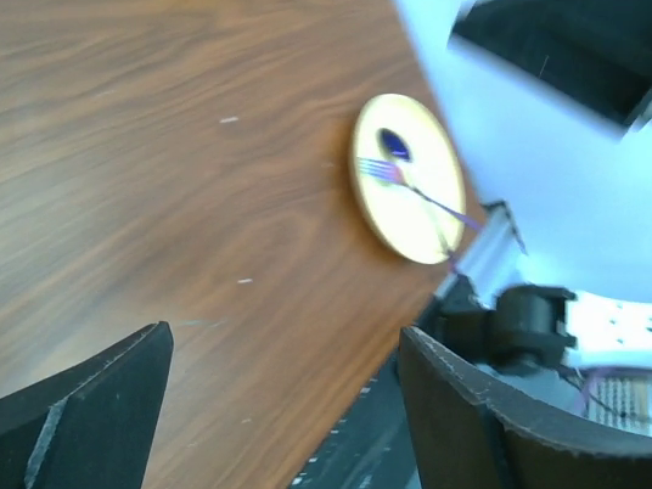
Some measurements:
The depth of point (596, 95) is 197mm.
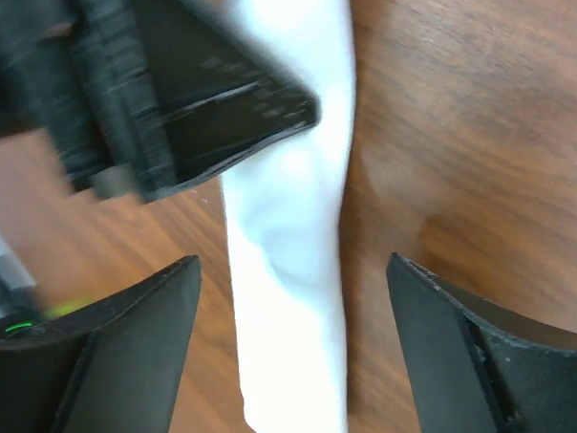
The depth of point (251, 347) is 200mm.
